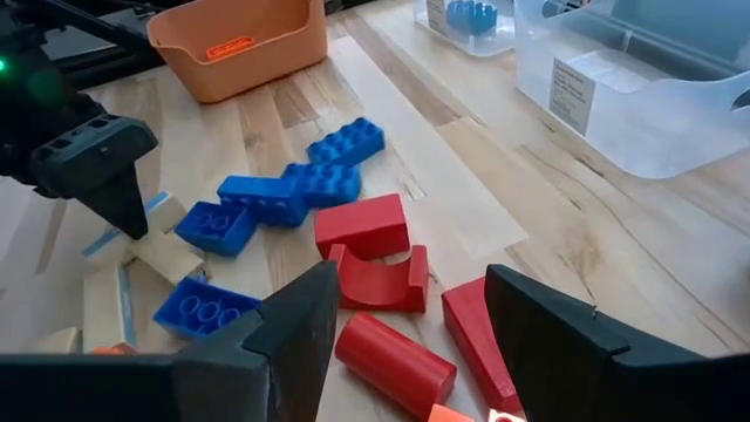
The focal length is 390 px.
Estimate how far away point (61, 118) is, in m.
0.233
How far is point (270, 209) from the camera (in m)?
0.291
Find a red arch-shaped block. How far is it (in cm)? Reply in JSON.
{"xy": [381, 287], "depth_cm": 23.9}
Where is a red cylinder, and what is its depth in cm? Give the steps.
Pixel: (396, 365)
Edges: (343, 329), (446, 398)
Span in pixels = √((446 − 343)² + (398 − 329)²) = 124 px
Real span ≈ 6.1 cm
Depth = focal length × real span ÷ span in pixels = 390 × 6.1 ÷ 124 = 19.2 cm
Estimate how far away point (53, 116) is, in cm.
23.0
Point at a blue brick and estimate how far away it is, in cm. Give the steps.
Pixel: (349, 145)
Edges: (317, 163), (381, 128)
Span in pixels = √((381 − 317)² + (163 − 128)²) = 73 px
Real span ≈ 6.6 cm
Depth = focal length × real span ÷ span in pixels = 390 × 6.6 ÷ 73 = 35.3 cm
